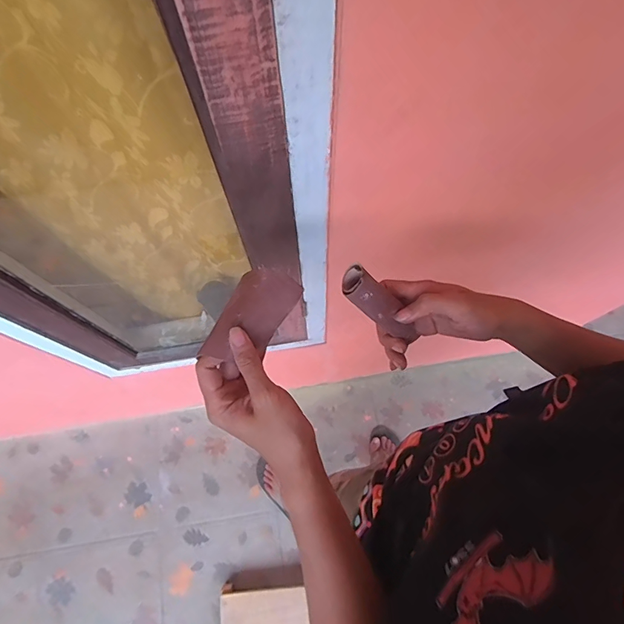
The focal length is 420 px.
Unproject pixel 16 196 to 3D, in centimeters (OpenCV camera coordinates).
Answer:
(-39.1, -15.3, 55.2)

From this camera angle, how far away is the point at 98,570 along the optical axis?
4.435 feet

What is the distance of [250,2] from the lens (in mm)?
267

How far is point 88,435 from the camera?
1496mm

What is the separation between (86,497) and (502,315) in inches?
60.58

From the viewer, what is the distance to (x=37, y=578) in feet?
4.43

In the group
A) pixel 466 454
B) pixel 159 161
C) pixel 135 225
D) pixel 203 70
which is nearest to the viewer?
pixel 203 70

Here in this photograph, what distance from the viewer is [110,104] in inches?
17.14

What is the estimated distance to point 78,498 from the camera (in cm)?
143.5

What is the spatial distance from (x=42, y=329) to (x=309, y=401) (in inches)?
37.56

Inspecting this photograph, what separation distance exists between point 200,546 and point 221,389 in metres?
1.25

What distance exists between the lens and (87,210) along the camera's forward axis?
630 mm

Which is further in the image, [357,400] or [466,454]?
[357,400]

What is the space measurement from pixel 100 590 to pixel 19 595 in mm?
252

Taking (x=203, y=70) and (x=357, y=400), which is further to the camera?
(x=357, y=400)

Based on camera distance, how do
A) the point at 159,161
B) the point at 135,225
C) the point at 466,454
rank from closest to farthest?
1. the point at 466,454
2. the point at 159,161
3. the point at 135,225

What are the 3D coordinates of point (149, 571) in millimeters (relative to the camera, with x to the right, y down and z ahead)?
(-526, 839, 1349)

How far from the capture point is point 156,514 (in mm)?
1402

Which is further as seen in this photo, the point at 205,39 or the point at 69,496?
the point at 69,496

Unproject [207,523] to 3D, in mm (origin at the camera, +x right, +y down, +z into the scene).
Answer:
(-349, 710, 1399)

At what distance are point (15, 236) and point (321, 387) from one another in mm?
1059

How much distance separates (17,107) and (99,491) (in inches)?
53.20

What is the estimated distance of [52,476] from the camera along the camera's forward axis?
57.01 inches
